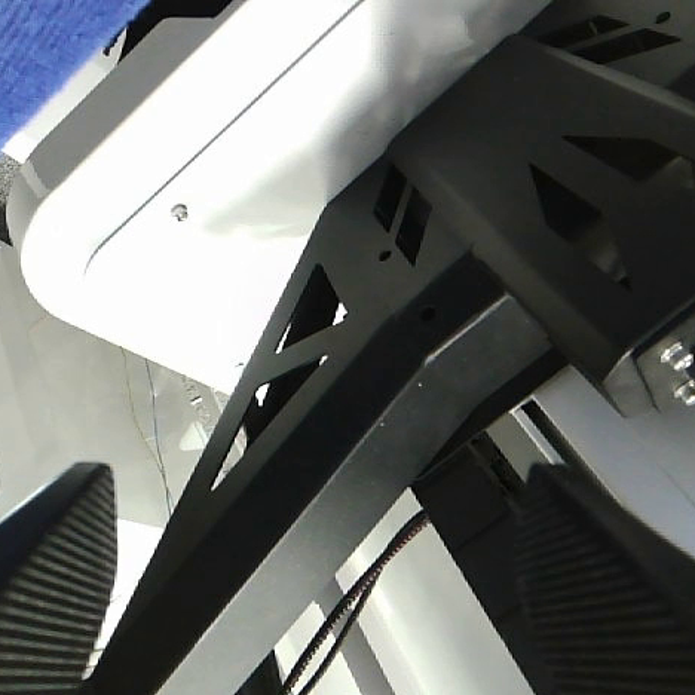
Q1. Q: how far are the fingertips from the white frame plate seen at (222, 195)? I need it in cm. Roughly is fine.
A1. 30

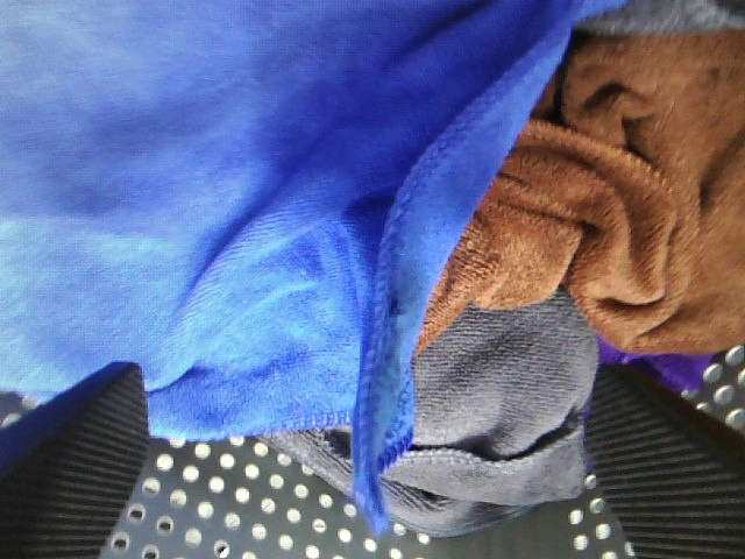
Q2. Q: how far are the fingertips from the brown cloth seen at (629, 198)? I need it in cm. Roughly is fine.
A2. 11

